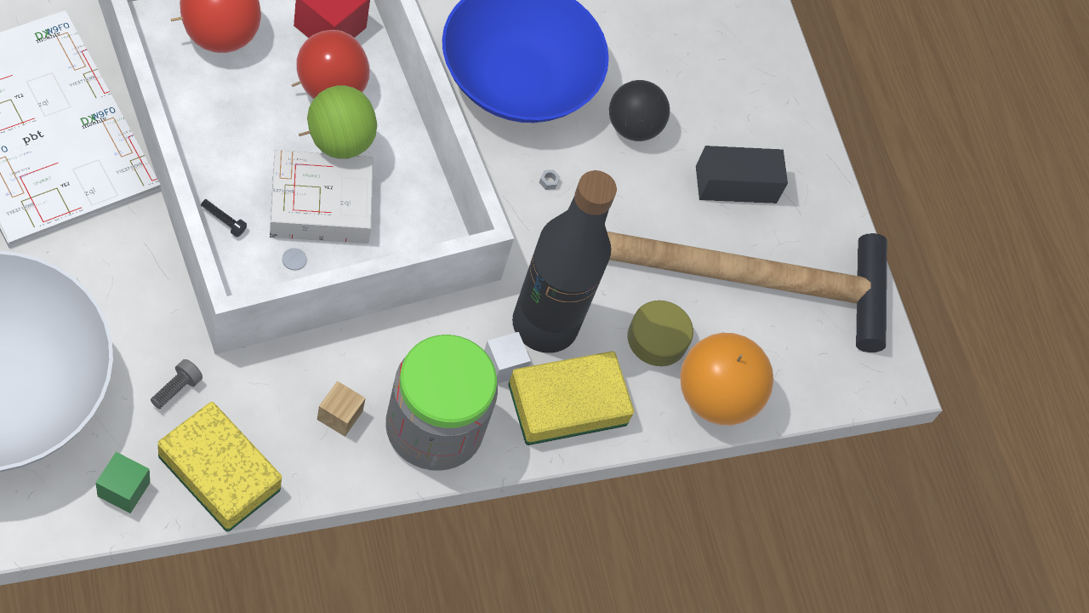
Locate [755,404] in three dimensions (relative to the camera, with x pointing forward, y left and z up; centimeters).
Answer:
(150.0, -17.8, -8.3)

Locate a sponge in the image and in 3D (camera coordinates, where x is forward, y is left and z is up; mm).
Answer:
[570, 398], at (1501, -22, -77)

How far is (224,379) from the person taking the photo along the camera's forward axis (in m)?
1.485

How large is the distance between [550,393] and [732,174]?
0.285m

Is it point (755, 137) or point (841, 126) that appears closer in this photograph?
point (755, 137)

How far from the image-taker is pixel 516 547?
2435mm

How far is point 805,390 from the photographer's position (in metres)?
1.576

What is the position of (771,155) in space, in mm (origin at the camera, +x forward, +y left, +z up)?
(1640, -210, 140)

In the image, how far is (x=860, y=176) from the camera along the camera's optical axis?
2.822 metres

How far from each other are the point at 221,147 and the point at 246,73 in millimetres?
83

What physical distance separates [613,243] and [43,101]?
1.704ft

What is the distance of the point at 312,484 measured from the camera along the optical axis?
1.456 metres

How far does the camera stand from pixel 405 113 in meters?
1.634

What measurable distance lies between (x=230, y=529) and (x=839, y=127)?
5.502 ft

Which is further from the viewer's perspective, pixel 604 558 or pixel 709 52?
pixel 604 558

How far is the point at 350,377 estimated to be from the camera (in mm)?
1506

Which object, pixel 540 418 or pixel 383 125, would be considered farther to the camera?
pixel 383 125

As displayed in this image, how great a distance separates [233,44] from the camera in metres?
1.592
